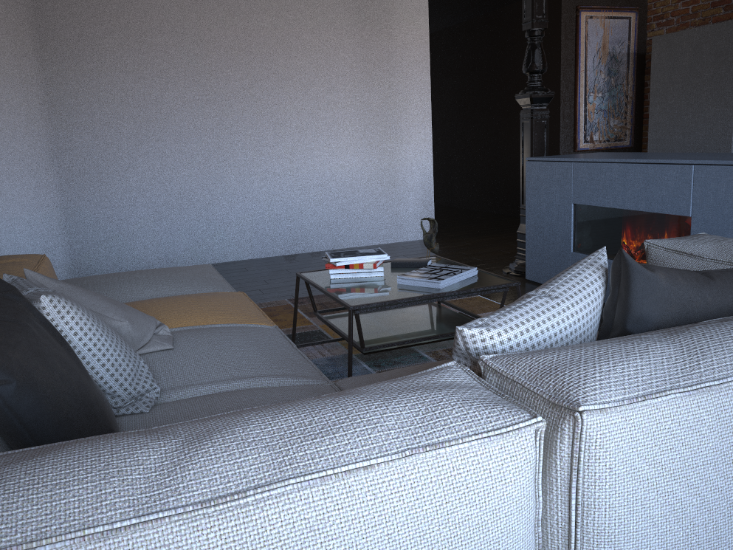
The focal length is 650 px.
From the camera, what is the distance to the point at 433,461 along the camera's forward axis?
0.84 metres

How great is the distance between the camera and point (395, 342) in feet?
8.56

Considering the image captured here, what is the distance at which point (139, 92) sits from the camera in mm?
5395

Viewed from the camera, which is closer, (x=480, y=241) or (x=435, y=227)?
(x=435, y=227)

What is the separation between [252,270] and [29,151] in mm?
1974

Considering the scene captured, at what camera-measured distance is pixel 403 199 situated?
642cm

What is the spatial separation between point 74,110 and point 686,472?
17.6 ft

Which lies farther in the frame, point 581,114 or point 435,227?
point 581,114

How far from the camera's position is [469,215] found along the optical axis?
8286mm

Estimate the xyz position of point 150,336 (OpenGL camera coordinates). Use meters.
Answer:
(-0.66, -0.19, -2.01)

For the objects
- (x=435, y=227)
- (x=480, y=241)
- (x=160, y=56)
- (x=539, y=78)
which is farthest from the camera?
(x=480, y=241)

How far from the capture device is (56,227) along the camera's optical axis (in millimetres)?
5339

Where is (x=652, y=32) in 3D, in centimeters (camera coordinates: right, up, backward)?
(306, 259, -704)

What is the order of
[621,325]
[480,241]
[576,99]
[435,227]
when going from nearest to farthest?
[621,325] → [435,227] → [480,241] → [576,99]

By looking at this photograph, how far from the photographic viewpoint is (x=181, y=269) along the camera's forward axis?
3552mm

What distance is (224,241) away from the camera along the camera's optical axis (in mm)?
5857

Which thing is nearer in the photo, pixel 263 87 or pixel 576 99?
pixel 263 87

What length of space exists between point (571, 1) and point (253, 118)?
353 cm

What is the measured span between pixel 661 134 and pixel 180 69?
14.5 feet

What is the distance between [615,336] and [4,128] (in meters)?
5.16

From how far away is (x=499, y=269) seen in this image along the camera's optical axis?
4946 mm

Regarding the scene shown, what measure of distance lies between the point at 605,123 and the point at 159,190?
468 centimetres

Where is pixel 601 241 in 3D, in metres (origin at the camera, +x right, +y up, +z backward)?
(1.36, 0.20, -3.81)
